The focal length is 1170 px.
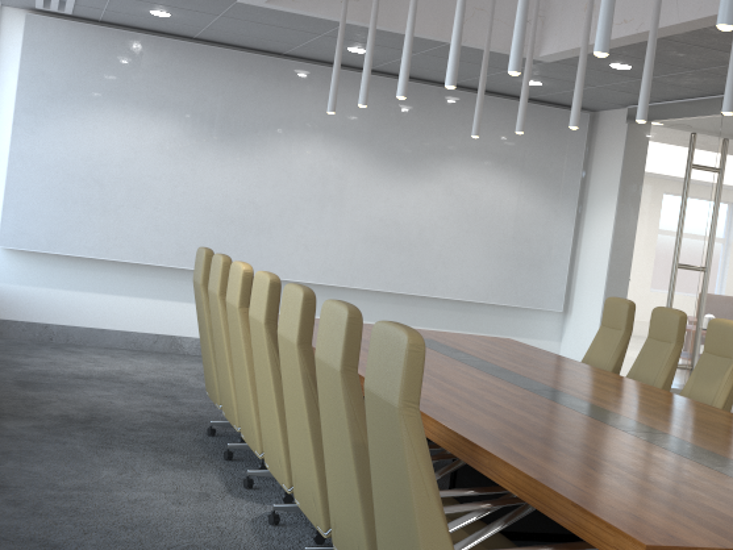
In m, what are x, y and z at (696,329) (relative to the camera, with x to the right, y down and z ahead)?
(3.33, 0.55, 11.60)

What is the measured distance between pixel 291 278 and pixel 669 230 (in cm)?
426

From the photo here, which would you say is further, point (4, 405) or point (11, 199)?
point (11, 199)

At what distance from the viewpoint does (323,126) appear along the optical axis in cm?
1335

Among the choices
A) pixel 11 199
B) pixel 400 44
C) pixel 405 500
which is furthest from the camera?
pixel 11 199

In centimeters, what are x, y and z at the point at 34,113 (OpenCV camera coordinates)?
(-348, -169, 1250)

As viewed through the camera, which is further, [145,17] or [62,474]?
[145,17]

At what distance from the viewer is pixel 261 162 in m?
13.2

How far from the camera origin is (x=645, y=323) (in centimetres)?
1259

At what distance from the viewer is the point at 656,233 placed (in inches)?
496

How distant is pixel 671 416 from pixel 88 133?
8.11 m

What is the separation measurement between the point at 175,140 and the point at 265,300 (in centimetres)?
708

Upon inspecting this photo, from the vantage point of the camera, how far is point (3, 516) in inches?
241

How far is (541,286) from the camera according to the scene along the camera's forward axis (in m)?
14.2

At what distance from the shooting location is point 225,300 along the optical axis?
7.73 metres

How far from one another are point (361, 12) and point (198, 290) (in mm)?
3168

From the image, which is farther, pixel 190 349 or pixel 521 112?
pixel 190 349

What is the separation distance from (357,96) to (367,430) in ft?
31.1

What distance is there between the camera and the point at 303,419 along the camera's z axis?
548 cm

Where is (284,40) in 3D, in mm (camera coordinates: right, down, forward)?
(-838, -2428, 12137)

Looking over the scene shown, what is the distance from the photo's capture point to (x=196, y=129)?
1297 centimetres

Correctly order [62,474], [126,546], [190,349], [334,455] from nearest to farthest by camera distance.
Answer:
[334,455] < [126,546] < [62,474] < [190,349]

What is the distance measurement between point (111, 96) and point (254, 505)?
694 cm
